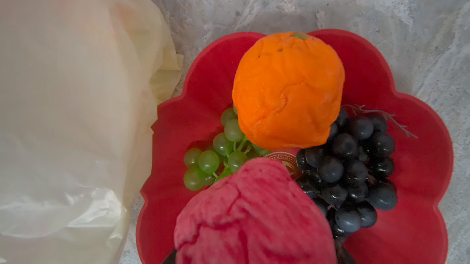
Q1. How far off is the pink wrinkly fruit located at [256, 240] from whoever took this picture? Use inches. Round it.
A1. Maybe 3 in.

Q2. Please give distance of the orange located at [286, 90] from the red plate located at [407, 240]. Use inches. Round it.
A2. I'd say 7 in.

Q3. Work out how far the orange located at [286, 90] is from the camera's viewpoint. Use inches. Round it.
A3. 5 in from the camera.

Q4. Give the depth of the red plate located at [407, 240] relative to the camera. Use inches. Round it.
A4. It's 7 in away.

